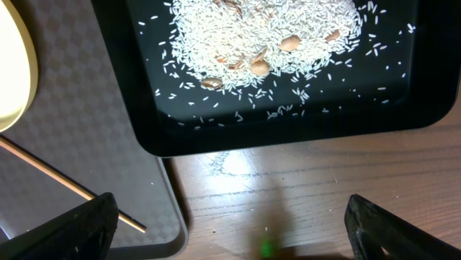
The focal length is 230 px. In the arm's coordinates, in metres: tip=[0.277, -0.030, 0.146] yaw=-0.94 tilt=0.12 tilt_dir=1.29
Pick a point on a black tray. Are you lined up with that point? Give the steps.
Black tray: at (420, 94)
Going straight down, the gripper lands at: (240, 113)
Gap right in the picture ~ 0.161 m
Gap up in the picture ~ 0.026 m
Picture right, in the arm's axes = (cos(yaw), sin(yaw)) = (cos(-0.94), sin(-0.94)) = (0.590, -0.808)
Picture up, in the arm's axes = (-sin(yaw), cos(yaw)) = (0.808, 0.590)
Move = gap right * picture right + gap up * picture up = 0.161 * (0.590, -0.808) + 0.026 * (0.808, 0.590) = (0.116, -0.115) m
Target = tip + move = (0.277, -0.030) + (0.116, -0.115) = (0.393, -0.145) m
Length of the move = sqrt(0.116**2 + (-0.115)**2) = 0.163 m
Lined up (within 0.02 m)? 0.163 >= 0.02, so no
